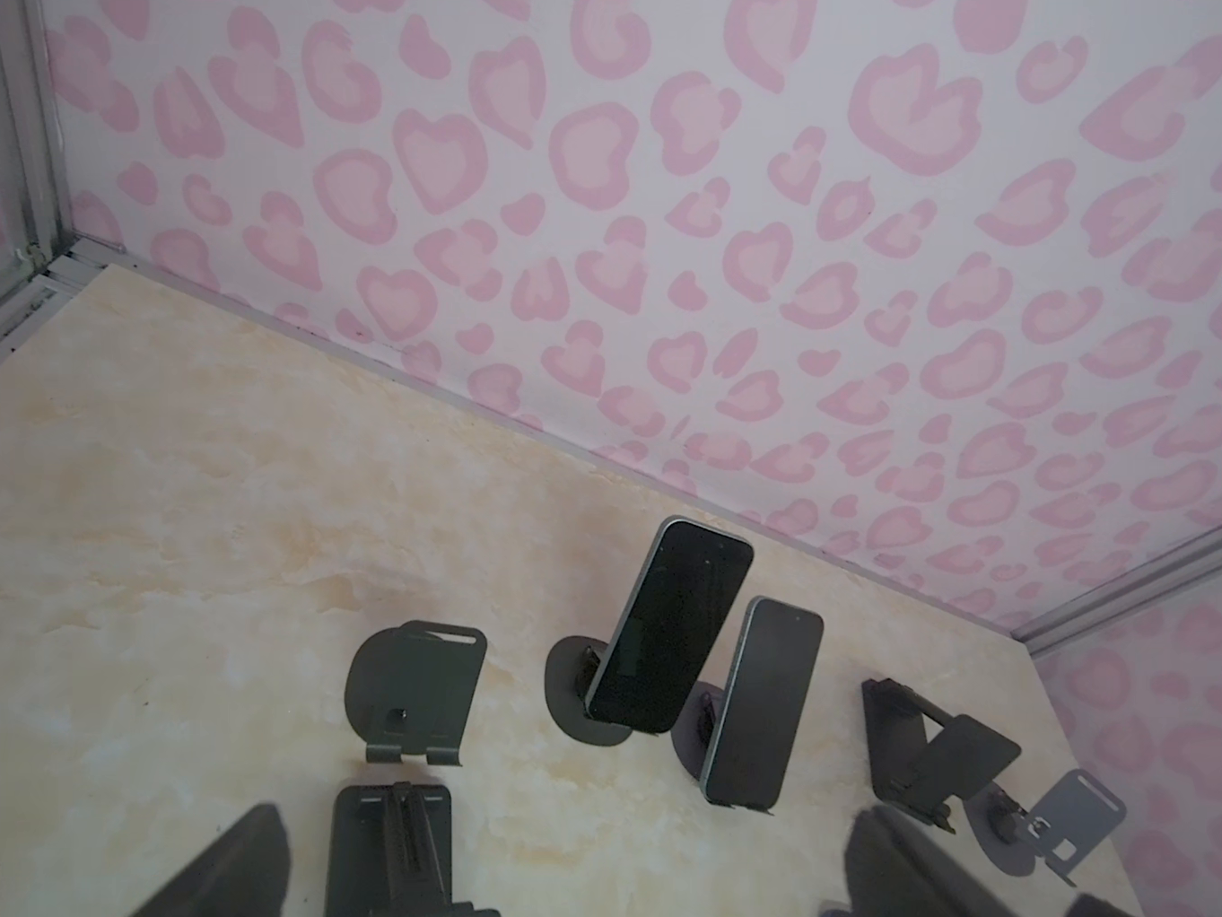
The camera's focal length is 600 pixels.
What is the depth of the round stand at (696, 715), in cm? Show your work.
Actual size ≈ 6.9 cm
Opposite edges: (682, 764), (706, 683)
Apparent size = √((706 − 682)² + (764 − 683)²) = 84 px
Distance from the camera = focal length × actual size / apparent size = 600 × 6.9 / 84 = 49.3 cm
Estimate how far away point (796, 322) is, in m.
0.547
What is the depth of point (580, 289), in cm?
54.1
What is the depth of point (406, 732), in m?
0.372
